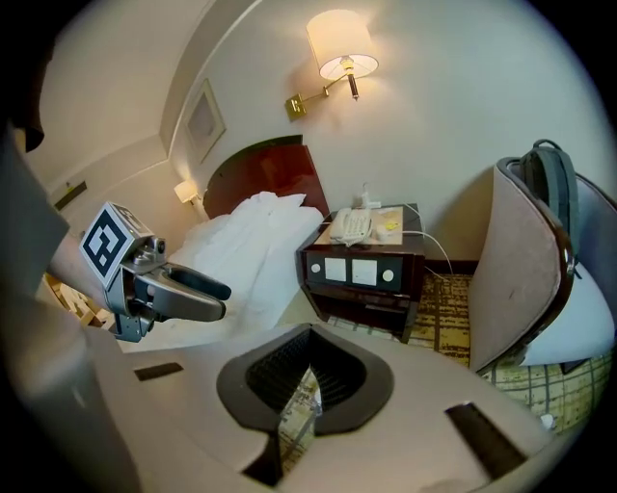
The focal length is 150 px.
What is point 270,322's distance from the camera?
58.7 centimetres

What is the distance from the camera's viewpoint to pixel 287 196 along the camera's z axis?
0.940 metres

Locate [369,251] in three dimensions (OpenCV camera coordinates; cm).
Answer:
(20.4, 0.7, 47.4)

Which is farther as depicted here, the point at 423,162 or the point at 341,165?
the point at 341,165

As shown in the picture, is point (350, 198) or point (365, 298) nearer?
point (365, 298)

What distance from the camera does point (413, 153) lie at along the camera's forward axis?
1.746 feet

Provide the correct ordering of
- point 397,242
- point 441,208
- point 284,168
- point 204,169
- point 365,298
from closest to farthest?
point 397,242 < point 365,298 < point 441,208 < point 284,168 < point 204,169

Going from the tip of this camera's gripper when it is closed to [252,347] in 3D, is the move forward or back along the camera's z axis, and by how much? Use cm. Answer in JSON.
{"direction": "back", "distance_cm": 4.4}

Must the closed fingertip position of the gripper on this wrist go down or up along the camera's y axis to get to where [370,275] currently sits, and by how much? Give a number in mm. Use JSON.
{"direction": "down", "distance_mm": 38}

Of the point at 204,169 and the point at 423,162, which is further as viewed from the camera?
the point at 204,169

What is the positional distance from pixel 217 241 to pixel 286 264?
0.343 metres

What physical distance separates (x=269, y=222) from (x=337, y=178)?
47.7 cm

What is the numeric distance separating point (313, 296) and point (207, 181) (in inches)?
73.30

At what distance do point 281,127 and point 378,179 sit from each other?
2.207ft

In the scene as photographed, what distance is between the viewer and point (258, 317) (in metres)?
0.541

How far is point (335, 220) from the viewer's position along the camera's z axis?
0.599 m

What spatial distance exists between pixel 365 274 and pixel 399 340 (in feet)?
1.519

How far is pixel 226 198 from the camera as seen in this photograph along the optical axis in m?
1.489

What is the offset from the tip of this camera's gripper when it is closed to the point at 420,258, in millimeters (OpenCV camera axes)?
(338, -27, 265)

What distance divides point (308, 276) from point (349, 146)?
70.7 centimetres

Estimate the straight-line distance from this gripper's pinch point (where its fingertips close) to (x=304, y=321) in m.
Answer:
0.760

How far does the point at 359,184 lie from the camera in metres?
0.766

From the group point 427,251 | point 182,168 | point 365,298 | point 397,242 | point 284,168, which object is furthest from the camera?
point 182,168

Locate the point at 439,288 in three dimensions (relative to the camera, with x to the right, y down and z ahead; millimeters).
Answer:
(807, 240, 716)

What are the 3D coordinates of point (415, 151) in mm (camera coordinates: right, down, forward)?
(502, -464, 519)

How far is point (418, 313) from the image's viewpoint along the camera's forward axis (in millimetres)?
662

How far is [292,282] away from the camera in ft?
2.303
